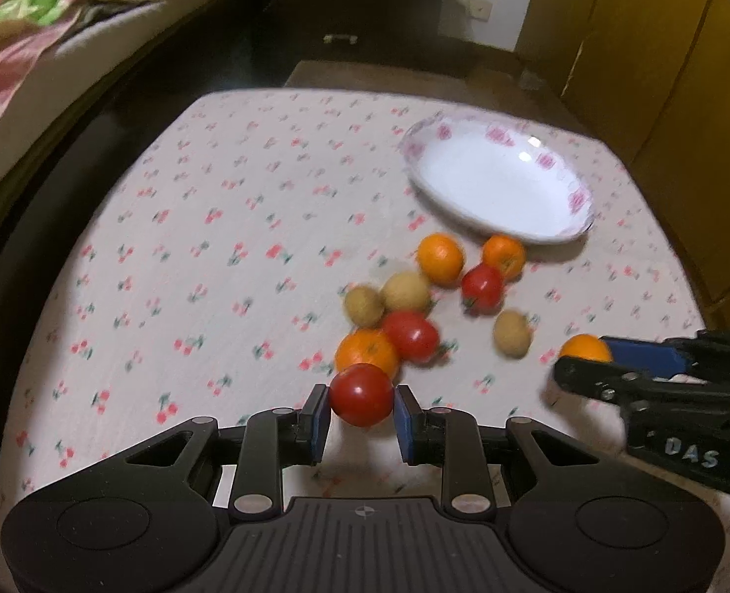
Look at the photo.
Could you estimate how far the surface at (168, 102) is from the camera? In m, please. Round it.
0.46 m
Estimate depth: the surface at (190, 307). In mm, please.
224 mm
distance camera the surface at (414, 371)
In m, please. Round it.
0.22 m
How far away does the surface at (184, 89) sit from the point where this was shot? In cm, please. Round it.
52 cm
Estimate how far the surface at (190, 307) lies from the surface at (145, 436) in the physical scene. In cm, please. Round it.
9 cm
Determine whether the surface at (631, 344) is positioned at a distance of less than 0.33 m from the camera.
Yep
